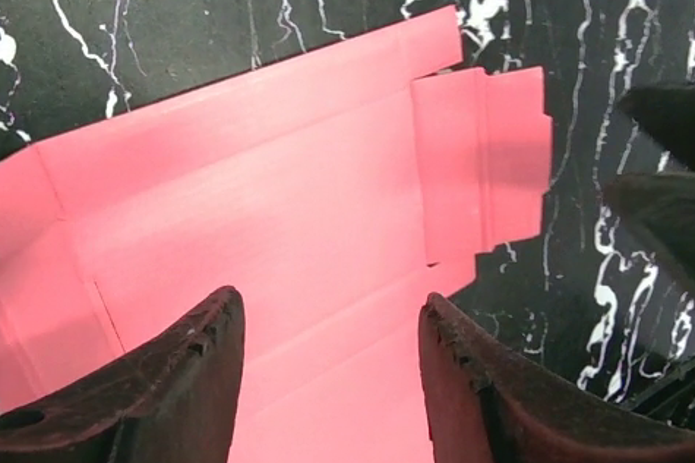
Is the pink sheet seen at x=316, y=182 at a distance of less than 3.4 cm from the tips of the gripper fingers? Answer yes or no.
no
